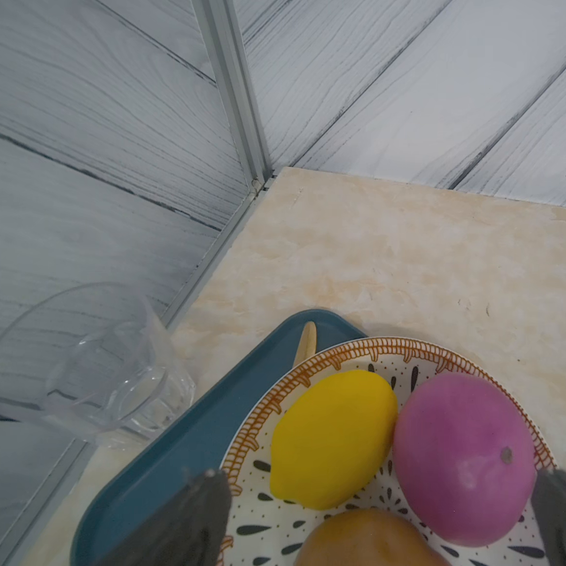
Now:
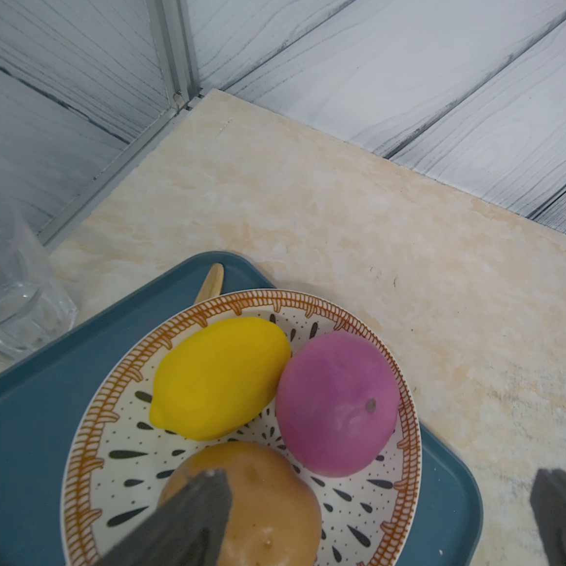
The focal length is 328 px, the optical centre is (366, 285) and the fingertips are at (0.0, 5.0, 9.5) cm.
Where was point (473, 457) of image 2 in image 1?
out of view
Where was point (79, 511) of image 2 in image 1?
out of view
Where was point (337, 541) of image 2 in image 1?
out of view
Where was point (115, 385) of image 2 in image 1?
[235, 456]
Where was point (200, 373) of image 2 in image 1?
[314, 435]
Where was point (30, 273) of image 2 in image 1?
[157, 357]
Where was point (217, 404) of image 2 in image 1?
[334, 467]
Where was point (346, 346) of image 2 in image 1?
[462, 388]
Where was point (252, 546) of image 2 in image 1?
out of view
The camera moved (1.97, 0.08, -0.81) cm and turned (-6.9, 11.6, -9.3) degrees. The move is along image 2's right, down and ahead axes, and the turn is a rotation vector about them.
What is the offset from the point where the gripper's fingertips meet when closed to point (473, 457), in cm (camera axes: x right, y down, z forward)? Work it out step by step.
Same point in image 1: out of view, so can't triangulate
Estimated depth ≈ 27.4 cm
Right of the camera ≈ 8.9 cm
Down from the camera ≈ 13.5 cm
From the fingertips = (right, down, depth) - fingertips = (8.9, 13.5, 27.4) - (0.0, 5.0, 9.5) = (8.9, 8.5, 17.9) cm
Would closing now pinch that exact spot? no
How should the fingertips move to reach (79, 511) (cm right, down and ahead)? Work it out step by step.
Same point in image 1: out of view, so can't triangulate
Estimated depth ≈ 16.9 cm
Right of the camera ≈ -14.9 cm
Down from the camera ≈ 10.9 cm
From the fingertips = (right, down, depth) - fingertips = (-14.9, 10.9, 16.9) - (0.0, 5.0, 9.5) = (-14.9, 5.9, 7.4) cm
Would closing now pinch that exact spot? no
